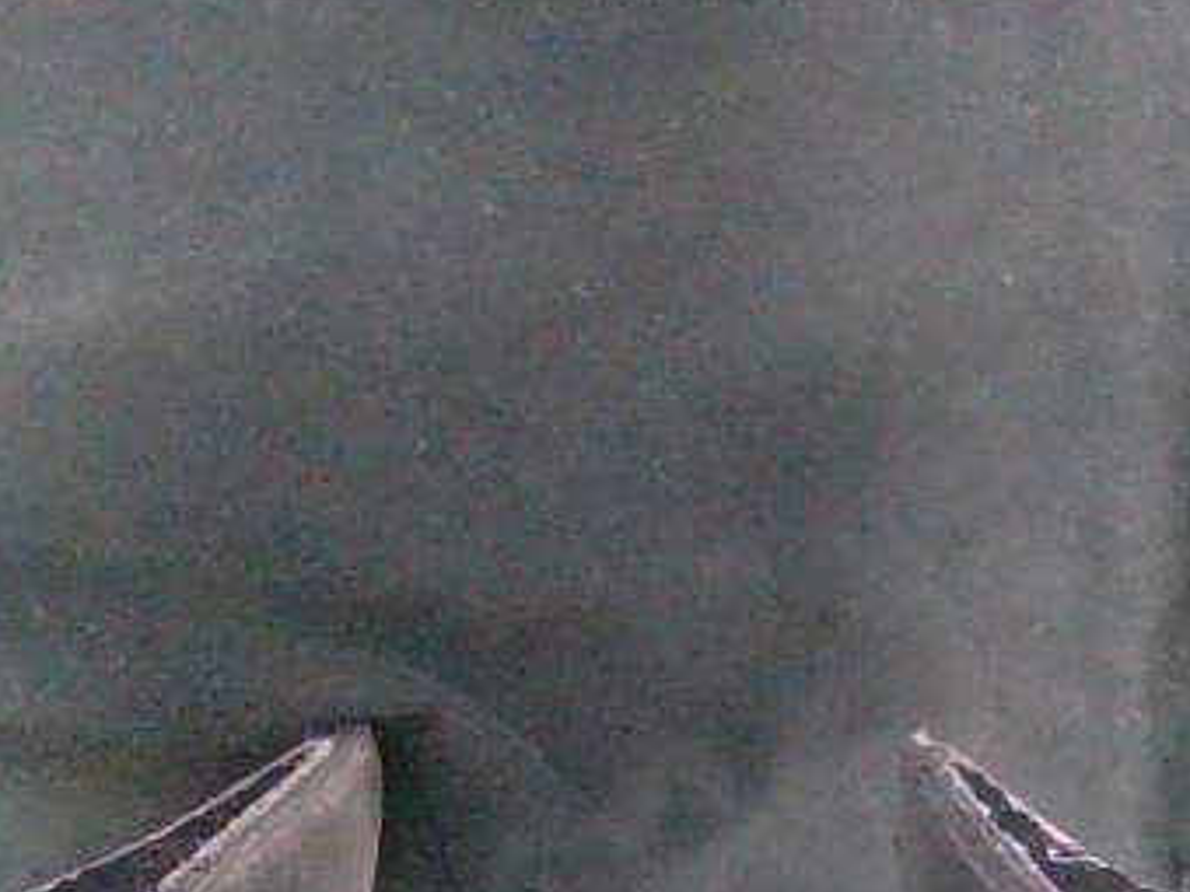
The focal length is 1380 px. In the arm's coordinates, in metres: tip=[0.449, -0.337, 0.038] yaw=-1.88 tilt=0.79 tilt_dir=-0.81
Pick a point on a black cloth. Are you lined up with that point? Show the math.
Black cloth: pixel (659, 281)
Spot straight below the gripper: (584, 730)
Error right in the image ≈ 0.008 m
Error up in the image ≈ 0.052 m
Image right, in the arm's axes = (cos(yaw), sin(yaw)) = (cos(-1.88), sin(-1.88)) = (-0.304, -0.953)
Image up, in the arm's axes = (-sin(yaw), cos(yaw)) = (0.953, -0.304)
Move = error right × image right + error up × image up = 0.008 × (-0.304, -0.953) + 0.052 × (0.953, -0.304) = (0.047, -0.023) m
Goal = tip + move = (0.449, -0.337) + (0.047, -0.023) = (0.496, -0.360) m
Length of the move = √(0.047² + (-0.023)²) = 0.052 m
Lined up (within 0.02 m)? 0.052 ≥ 0.02, so no
